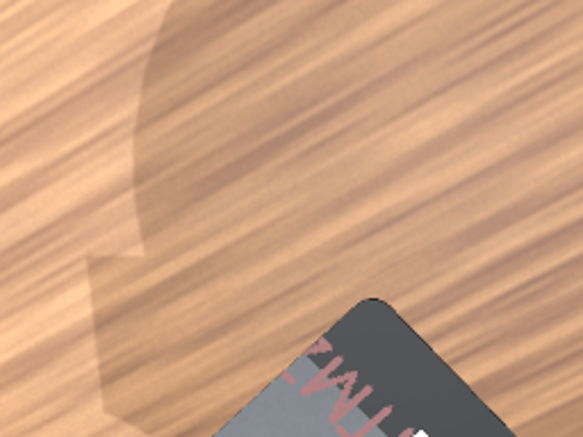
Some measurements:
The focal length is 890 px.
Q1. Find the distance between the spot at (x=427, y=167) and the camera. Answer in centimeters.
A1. 11.3 cm.

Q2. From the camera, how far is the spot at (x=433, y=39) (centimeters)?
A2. 11.0 cm or so.

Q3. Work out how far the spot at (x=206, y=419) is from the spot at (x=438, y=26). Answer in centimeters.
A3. It's about 6.2 cm.

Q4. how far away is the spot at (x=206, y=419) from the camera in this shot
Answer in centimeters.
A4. Its depth is about 12.6 cm.

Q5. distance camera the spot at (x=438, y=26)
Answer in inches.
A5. Approximately 4.3 in.

